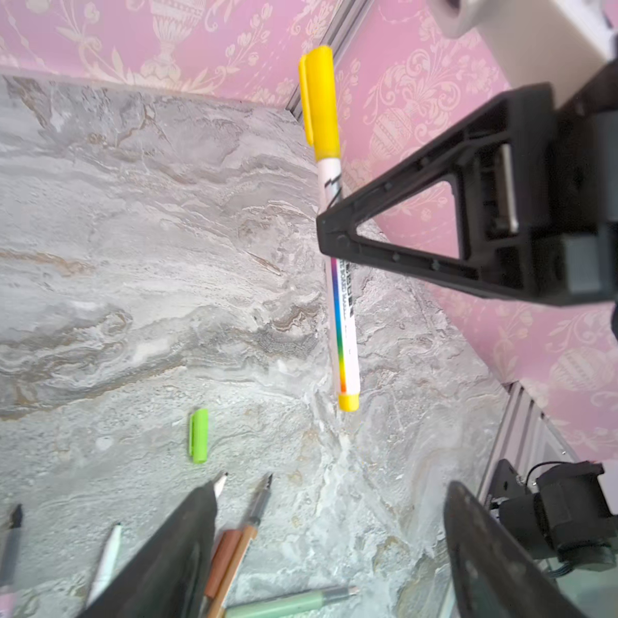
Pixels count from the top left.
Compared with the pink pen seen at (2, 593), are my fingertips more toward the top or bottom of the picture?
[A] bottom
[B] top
B

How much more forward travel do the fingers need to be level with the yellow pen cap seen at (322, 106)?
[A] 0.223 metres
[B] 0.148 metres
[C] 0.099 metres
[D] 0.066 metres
C

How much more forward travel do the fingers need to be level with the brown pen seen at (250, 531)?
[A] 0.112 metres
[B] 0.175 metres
A

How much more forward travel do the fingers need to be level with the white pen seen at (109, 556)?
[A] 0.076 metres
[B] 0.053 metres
A

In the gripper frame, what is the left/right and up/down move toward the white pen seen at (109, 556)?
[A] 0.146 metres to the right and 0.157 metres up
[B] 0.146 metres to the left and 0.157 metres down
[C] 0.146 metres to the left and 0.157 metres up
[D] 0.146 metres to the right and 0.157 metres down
B

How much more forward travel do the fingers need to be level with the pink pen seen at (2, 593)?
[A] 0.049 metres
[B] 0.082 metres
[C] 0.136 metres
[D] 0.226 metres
A

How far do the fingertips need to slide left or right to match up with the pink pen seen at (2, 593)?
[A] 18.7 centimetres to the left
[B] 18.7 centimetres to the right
A

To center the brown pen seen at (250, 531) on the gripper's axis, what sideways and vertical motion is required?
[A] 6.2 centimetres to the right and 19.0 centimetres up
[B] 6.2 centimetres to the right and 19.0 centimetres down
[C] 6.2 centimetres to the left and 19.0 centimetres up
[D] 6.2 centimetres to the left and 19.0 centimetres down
D

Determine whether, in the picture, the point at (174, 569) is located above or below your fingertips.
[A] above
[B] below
B

